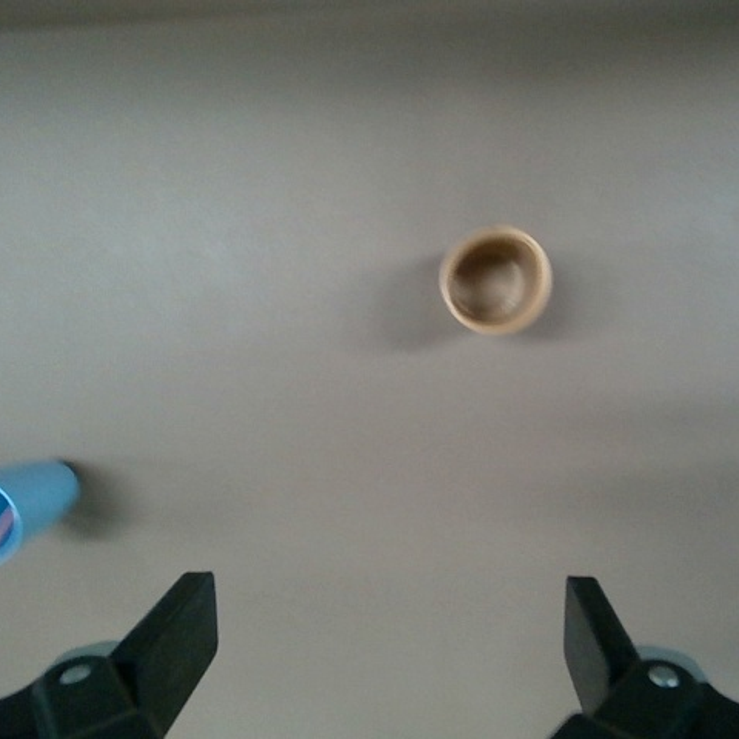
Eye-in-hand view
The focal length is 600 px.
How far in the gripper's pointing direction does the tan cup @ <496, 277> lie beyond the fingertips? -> 16.7 inches
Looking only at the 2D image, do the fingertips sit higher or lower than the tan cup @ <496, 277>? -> lower
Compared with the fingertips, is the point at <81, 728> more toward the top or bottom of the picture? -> bottom
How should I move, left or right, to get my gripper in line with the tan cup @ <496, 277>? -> right
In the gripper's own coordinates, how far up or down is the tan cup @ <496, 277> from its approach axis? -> 4.0 inches up
